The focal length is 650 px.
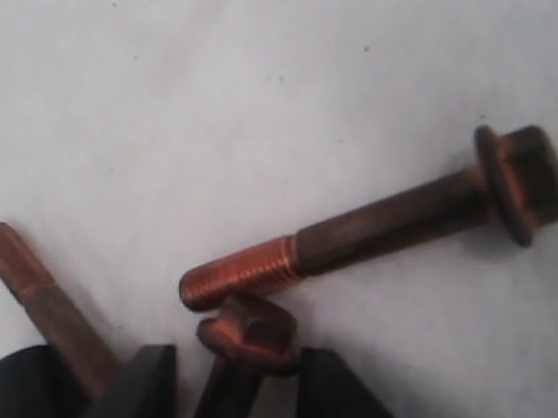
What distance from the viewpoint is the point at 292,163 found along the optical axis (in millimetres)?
145

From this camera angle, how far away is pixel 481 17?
13.4cm

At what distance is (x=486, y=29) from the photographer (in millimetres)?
133

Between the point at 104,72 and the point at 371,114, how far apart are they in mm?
75

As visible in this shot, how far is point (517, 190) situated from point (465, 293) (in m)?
0.025

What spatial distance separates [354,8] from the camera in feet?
0.479

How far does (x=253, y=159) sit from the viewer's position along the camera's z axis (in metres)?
0.149

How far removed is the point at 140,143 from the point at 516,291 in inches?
3.68

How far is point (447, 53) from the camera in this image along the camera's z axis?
13.6 cm

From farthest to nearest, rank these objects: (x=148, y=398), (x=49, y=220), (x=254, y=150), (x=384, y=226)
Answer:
(x=49, y=220) → (x=254, y=150) → (x=384, y=226) → (x=148, y=398)

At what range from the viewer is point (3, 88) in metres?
0.188

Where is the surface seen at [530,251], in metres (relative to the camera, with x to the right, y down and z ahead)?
(0.045, 0.008, 0.123)

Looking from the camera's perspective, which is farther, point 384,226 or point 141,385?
point 384,226

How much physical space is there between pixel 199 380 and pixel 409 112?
0.240ft

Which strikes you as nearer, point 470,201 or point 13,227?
point 470,201

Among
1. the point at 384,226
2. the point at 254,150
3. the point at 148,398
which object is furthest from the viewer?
the point at 254,150

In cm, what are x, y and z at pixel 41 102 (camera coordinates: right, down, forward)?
(-6.6, -3.0, 18.0)

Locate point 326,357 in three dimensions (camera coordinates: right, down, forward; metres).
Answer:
(0.008, 0.025, 0.111)

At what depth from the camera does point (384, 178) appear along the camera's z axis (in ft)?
0.446

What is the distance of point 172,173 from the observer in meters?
0.158

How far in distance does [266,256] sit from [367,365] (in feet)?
0.096

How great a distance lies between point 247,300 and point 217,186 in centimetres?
3.4

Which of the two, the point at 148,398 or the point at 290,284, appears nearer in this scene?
the point at 148,398
